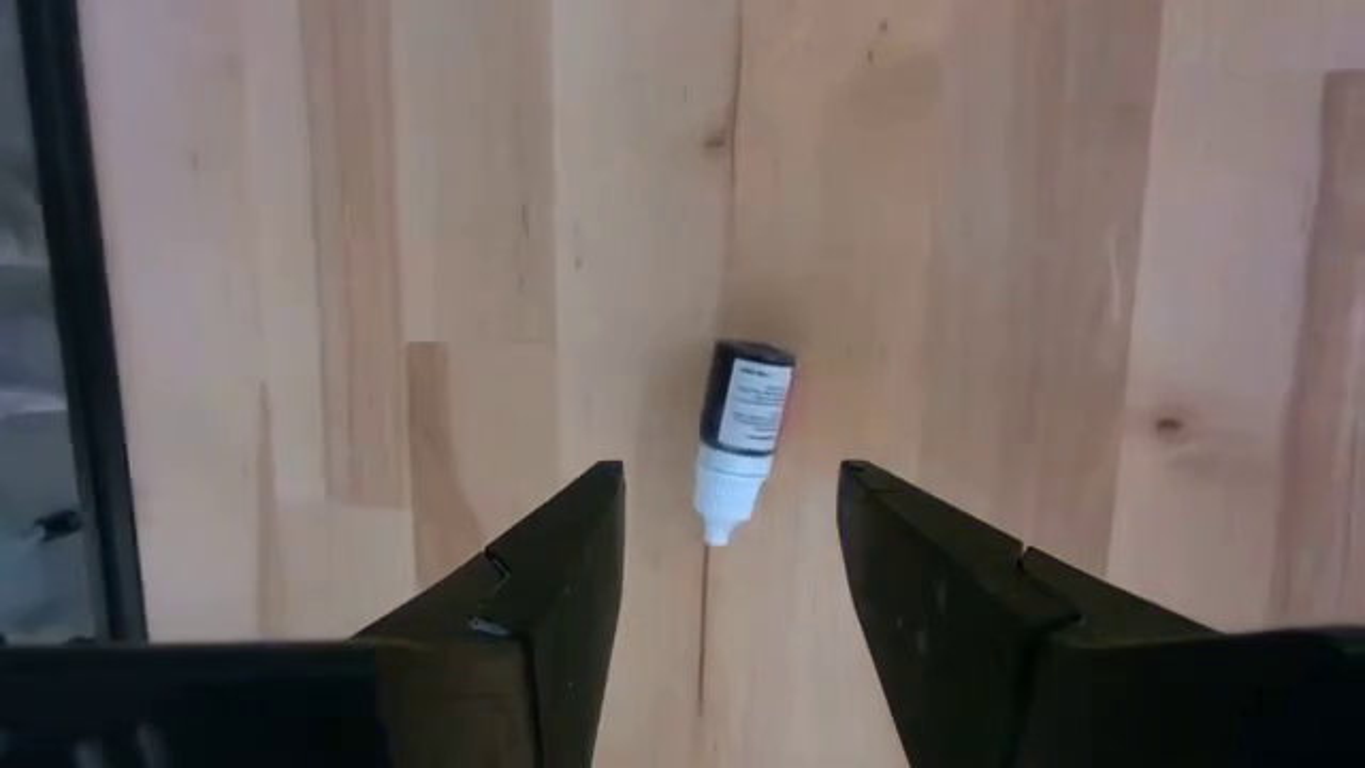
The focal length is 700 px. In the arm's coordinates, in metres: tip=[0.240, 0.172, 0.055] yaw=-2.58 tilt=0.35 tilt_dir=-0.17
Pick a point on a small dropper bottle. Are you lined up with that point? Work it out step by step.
Small dropper bottle: at (751, 365)
Spot straight below the gripper: (781, 435)
Offset right in the picture ≈ -0.007 m
Offset up in the picture ≈ 0.016 m
Picture right, in the arm's axes = (cos(yaw), sin(yaw)) = (cos(-2.58), sin(-2.58)) = (-0.846, -0.533)
Picture up, in the arm's axes = (-sin(yaw), cos(yaw)) = (0.533, -0.846)
Move = offset right * picture right + offset up * picture up = -0.007 * (-0.846, -0.533) + 0.016 * (0.533, -0.846) = (0.014, -0.010) m
Goal = tip + move = (0.240, 0.172) + (0.014, -0.010) = (0.254, 0.162) m
Distance to move = sqrt(0.014^2 + (-0.010)^2) = 0.017 m
Lined up (within 0.02 m)? 0.017 < 0.02, so yes
